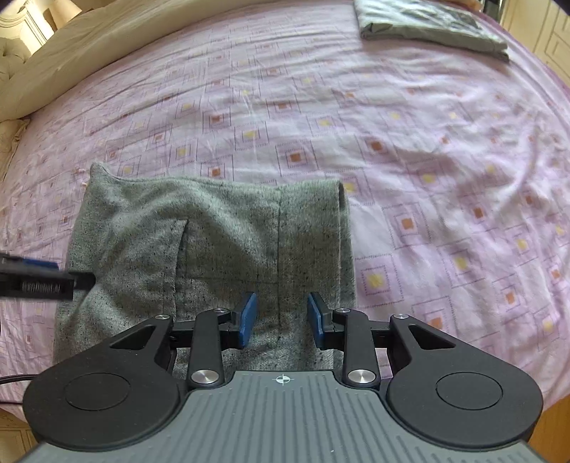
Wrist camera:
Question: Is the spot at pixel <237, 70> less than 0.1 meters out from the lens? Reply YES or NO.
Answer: NO

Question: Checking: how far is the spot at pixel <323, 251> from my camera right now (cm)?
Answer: 15.9 centimeters

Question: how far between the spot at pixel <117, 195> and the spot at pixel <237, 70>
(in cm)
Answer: 26.1 centimeters

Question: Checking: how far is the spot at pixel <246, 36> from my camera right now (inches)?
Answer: 15.1 inches

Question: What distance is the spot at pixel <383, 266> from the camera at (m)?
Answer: 0.195 meters

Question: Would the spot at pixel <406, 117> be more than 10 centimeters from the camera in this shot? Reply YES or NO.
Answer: YES

